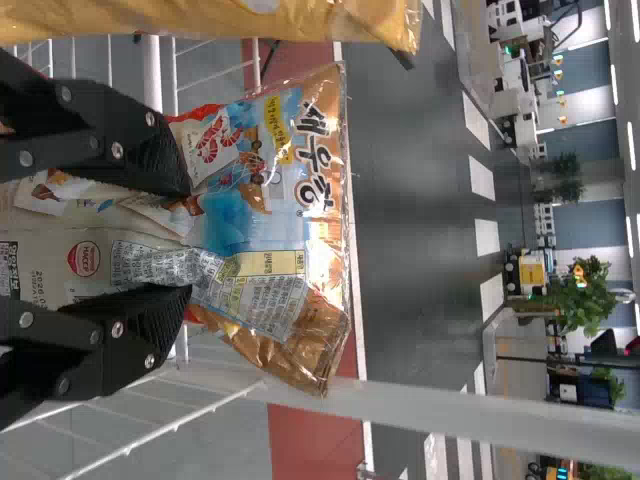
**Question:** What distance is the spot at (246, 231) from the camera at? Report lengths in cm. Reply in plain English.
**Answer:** The estimated depth of the spot at (246, 231) from the camera is 17.7 cm.

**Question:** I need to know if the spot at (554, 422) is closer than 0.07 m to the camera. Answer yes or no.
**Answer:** no

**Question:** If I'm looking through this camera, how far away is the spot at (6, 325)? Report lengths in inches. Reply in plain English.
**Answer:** Measured from the camera, the spot at (6, 325) is 3.6 in away.

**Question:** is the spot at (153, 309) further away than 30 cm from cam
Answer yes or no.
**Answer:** no

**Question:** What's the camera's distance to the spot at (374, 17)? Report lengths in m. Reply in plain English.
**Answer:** Seen from the camera, the spot at (374, 17) lies at a depth of 0.202 m.

